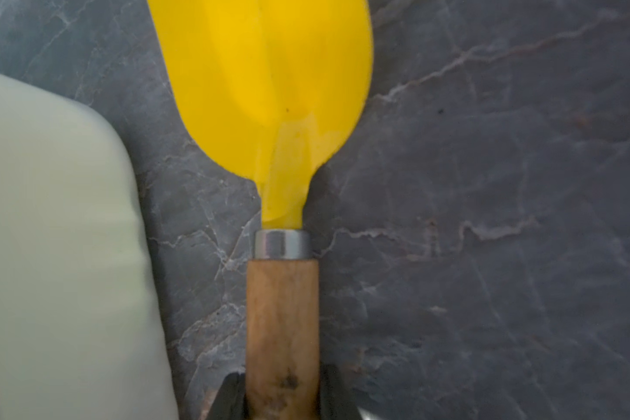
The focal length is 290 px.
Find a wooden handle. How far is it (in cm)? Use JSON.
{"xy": [281, 289], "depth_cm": 7.6}
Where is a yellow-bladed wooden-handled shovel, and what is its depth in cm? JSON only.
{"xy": [267, 41], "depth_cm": 8.4}
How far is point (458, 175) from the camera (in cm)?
7.8
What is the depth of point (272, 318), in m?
0.076
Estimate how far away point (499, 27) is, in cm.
7.1
